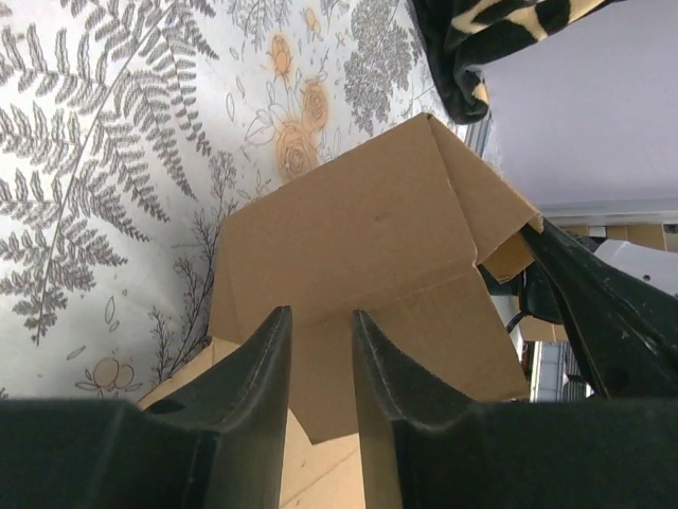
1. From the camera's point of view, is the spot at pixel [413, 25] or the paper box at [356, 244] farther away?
The spot at pixel [413, 25]
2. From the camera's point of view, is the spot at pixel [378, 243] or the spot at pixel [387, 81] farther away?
The spot at pixel [387, 81]
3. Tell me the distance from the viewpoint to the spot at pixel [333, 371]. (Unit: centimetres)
Approximately 16.0 centimetres
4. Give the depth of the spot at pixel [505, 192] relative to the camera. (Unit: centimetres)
Approximately 14.5 centimetres
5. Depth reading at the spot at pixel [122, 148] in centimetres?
Approximately 16.6 centimetres
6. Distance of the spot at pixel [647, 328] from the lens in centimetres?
Approximately 15.2 centimetres
